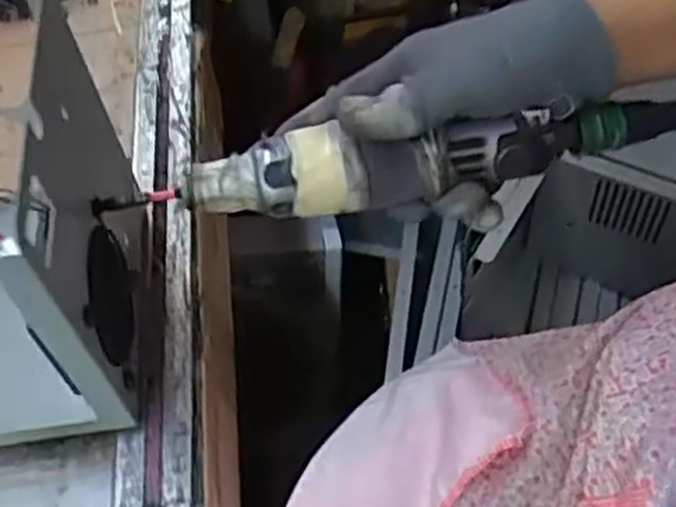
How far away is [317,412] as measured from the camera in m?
1.02

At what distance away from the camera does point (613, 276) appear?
0.76 m

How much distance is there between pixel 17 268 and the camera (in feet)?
0.97

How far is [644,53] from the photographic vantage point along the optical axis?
393mm

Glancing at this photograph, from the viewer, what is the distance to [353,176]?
1.243 feet

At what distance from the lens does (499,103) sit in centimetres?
37.6

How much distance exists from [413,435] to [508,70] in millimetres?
235

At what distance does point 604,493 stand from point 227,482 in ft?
0.67

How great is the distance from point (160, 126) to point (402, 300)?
0.34m

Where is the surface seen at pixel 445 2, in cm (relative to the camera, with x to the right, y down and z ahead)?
(13.3, -31.3, 102.2)

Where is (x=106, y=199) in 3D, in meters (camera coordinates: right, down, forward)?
(-0.110, -0.025, 0.389)

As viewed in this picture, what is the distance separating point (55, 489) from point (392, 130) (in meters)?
0.24

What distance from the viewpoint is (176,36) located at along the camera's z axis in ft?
1.91

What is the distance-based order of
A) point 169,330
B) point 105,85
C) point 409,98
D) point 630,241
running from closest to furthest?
point 409,98
point 169,330
point 105,85
point 630,241

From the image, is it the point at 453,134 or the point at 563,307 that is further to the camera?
the point at 563,307

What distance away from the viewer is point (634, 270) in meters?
0.74

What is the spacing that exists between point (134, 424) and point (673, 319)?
1.036ft

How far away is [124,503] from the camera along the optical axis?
401mm

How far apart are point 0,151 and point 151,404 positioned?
222 mm

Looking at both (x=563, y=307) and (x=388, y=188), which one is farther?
(x=563, y=307)

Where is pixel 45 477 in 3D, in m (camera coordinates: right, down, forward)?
(-0.147, 0.112, 0.414)

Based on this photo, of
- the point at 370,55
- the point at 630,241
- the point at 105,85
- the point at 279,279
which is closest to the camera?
the point at 105,85

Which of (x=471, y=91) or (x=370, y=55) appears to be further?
(x=370, y=55)
